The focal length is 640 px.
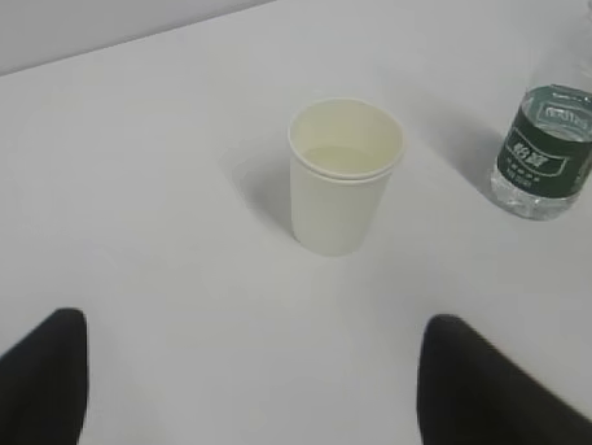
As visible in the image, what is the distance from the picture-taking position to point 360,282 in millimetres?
426

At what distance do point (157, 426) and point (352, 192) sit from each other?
170 mm

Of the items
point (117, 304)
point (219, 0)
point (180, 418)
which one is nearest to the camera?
point (180, 418)

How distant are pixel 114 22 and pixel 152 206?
0.223 m

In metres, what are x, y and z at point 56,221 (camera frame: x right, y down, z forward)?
(-0.168, -0.001, 0.440)

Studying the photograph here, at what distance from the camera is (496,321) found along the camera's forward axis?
16.31 inches

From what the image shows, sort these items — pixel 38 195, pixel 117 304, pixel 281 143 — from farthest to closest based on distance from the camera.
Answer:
1. pixel 281 143
2. pixel 38 195
3. pixel 117 304

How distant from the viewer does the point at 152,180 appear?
474mm

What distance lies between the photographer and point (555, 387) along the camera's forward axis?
387 mm

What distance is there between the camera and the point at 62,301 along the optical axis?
1.299 feet

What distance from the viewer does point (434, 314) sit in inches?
16.28

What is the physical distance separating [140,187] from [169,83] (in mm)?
132

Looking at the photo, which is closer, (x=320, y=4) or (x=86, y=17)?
(x=86, y=17)

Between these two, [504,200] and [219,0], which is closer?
[504,200]

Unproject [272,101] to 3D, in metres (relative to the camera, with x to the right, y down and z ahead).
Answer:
(-0.020, -0.105, 0.550)

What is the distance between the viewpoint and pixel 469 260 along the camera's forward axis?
0.446m

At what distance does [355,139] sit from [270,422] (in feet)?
0.624

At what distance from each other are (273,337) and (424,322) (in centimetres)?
9.4

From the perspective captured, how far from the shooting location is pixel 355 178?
375 mm

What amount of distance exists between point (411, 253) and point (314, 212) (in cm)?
8.2

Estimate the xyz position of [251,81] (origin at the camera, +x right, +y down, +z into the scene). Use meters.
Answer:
(-0.040, -0.128, 0.568)

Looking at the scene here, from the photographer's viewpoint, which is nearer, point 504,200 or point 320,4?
point 504,200

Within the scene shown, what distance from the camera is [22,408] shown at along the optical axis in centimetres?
8.8
